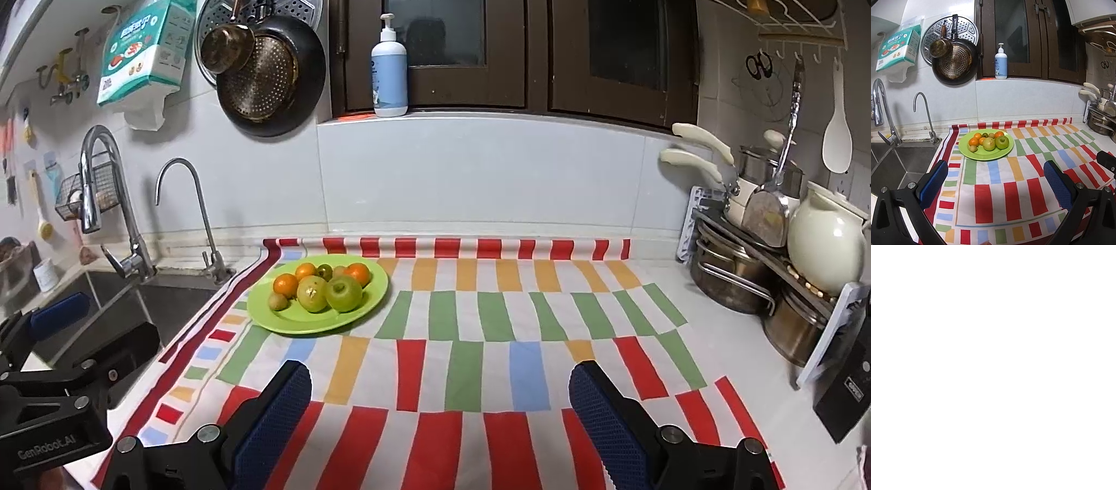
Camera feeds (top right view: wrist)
[request] More than 4 inches wide: is that true of the green apple at (1002, 142)?
[A] No
[B] Yes
[reply] [A]
[request] To grasp the yellowish pear-like fruit at (989, 144), what opening width is needed?
[A] 1.8 inches
[B] 1.3 inches
[reply] [A]
[request] depth check: the lime green plate at (1005, 150) vs the soap bottle at (1000, 62), which is farther
[A] the soap bottle
[B] the lime green plate
[reply] [A]
